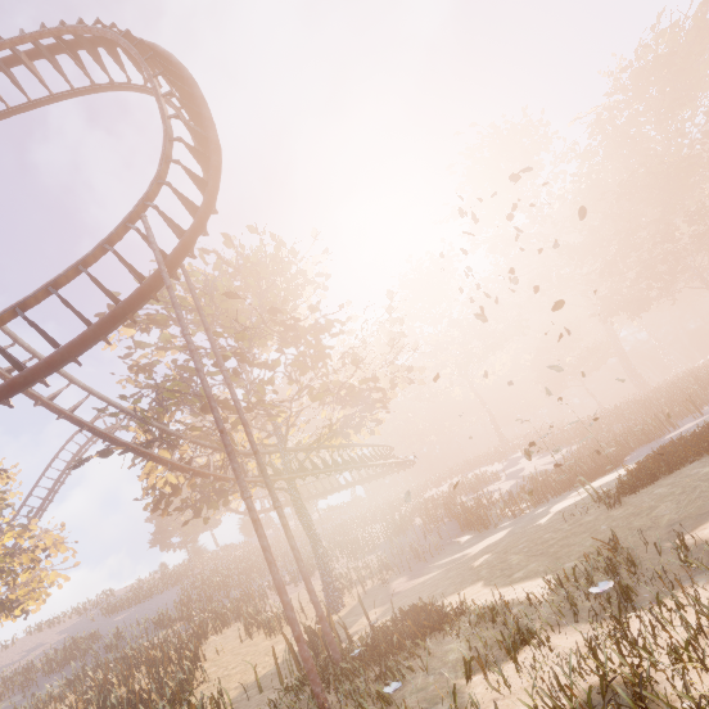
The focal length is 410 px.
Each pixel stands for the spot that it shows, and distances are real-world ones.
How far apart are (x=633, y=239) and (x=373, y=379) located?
37.4 m

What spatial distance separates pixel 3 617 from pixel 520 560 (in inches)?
1345

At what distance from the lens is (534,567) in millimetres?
9011

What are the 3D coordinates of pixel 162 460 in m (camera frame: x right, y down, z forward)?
(-8.06, 4.51, 17.28)

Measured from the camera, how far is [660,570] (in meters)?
6.12

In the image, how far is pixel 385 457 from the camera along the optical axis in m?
29.9

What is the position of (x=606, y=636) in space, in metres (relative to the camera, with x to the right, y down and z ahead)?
(3.00, 3.36, 4.64)

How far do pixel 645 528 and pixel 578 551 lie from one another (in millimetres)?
1409

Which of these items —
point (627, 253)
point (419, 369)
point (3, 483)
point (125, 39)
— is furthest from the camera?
point (627, 253)

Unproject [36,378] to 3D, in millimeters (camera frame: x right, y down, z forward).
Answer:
(-7663, 610, 10105)

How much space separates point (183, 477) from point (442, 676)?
16615 millimetres

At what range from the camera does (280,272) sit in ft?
76.5

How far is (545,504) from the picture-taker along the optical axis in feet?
64.6

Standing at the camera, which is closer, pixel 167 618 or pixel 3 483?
pixel 3 483

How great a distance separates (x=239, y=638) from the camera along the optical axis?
2049 centimetres

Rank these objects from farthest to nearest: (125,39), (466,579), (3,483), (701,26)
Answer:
1. (701,26)
2. (3,483)
3. (125,39)
4. (466,579)

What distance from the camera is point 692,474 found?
361 inches

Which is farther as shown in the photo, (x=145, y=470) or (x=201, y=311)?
(x=145, y=470)

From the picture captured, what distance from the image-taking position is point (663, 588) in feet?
17.6

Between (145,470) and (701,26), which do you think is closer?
(145,470)

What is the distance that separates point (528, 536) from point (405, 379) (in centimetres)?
1037

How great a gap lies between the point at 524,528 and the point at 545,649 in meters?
10.5

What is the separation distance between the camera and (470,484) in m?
31.9
